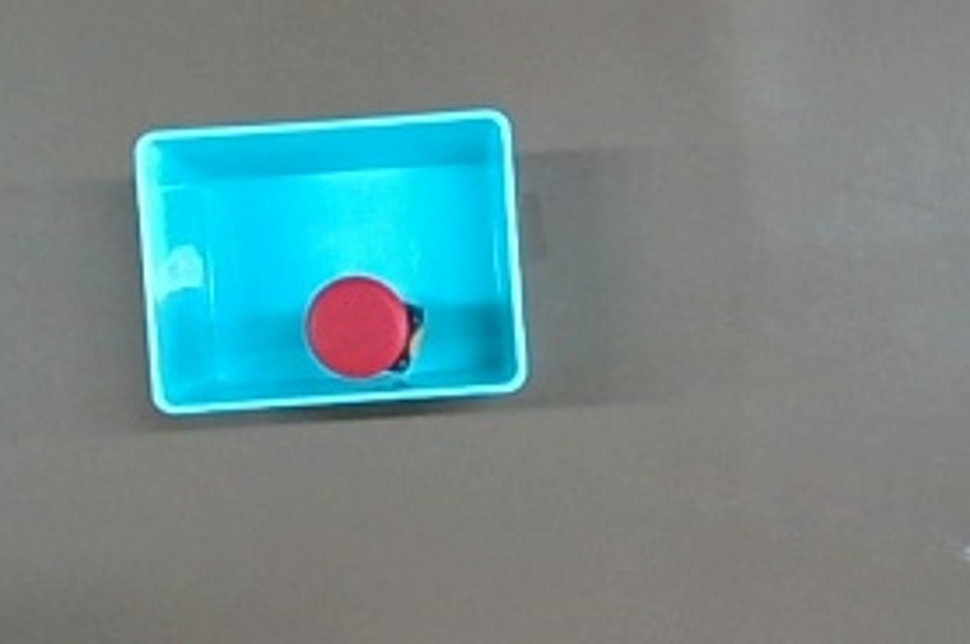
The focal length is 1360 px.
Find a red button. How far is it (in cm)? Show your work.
Position in the image: (355, 323)
Edge pixels: (306, 327), (411, 327)
Apparent size = 411 - 306 = 105 px
Actual size ≈ 3.9 cm
Distance from the camera = focal length * actual size / apparent size = 1360 * 3.9 / 105 = 50.5 cm
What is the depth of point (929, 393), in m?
0.590
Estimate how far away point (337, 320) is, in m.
0.507
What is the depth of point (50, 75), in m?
0.583
